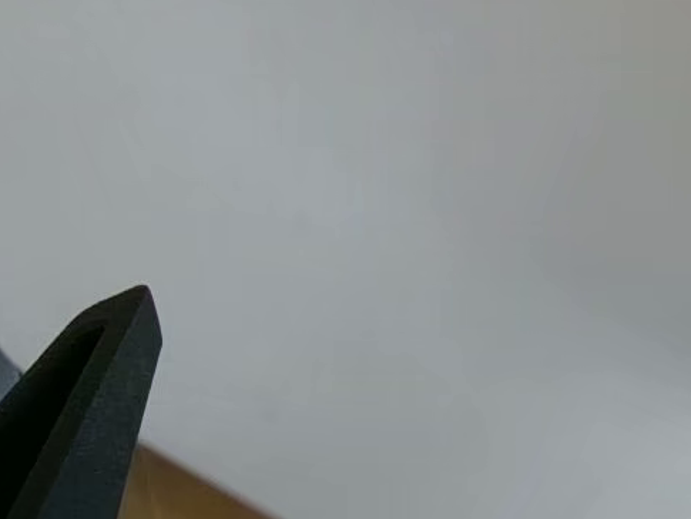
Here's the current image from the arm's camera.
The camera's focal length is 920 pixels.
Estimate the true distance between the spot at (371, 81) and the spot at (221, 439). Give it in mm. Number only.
171

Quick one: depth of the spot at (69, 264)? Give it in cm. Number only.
39.0

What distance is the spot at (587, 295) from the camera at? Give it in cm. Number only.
44.1

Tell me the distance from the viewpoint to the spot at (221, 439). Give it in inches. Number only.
15.9

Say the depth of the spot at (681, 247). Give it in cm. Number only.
45.2

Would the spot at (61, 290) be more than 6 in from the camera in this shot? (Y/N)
Y

